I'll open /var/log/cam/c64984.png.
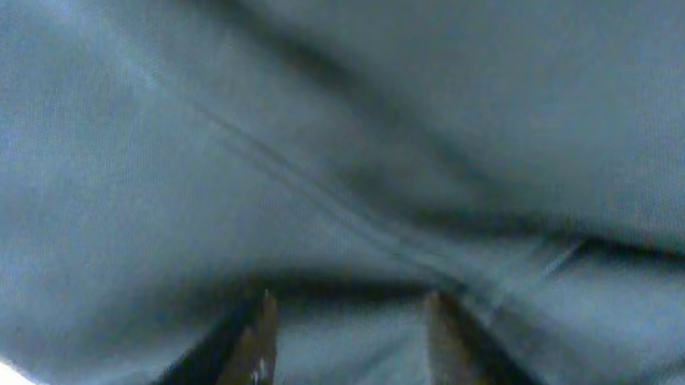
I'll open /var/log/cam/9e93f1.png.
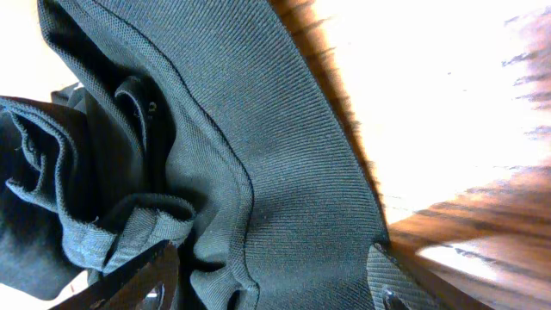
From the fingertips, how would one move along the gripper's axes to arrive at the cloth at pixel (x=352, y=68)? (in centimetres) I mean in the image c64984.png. right: 0.1, up: 3.6 and forward: 5.0
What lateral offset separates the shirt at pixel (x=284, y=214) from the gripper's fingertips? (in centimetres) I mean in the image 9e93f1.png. right: 0.5
